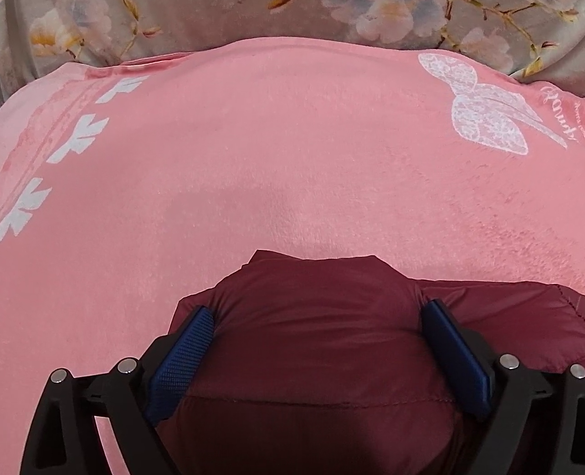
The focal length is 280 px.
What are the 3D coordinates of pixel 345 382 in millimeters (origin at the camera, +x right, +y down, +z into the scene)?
(18, 52, 90)

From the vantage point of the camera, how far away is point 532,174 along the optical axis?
207 mm

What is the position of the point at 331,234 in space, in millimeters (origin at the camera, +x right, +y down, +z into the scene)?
(26, -2, 184)

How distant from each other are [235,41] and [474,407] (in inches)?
22.36

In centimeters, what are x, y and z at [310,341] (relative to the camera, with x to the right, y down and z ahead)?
(0.7, 4.0, 10.2)

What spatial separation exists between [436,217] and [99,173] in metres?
0.340

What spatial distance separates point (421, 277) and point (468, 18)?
1.610ft

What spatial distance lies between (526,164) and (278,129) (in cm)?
27.1

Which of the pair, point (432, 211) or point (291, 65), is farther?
point (291, 65)

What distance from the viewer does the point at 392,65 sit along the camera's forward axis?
350 mm

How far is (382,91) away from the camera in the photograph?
29.4cm

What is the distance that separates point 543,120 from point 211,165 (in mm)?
507

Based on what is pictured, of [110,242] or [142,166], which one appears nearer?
[110,242]

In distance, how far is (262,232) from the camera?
0.623 ft

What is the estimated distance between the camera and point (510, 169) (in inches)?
8.43

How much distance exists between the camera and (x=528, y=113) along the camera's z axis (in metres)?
0.298

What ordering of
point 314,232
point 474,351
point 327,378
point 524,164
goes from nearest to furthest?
point 474,351 → point 327,378 → point 314,232 → point 524,164

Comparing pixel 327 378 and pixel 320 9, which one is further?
pixel 320 9

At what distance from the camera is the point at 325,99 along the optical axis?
287 mm

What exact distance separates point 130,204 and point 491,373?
0.268 m

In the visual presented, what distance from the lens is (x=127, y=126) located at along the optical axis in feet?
1.030

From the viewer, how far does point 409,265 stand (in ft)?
0.536

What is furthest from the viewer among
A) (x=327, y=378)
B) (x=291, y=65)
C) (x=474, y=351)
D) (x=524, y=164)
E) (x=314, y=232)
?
(x=291, y=65)
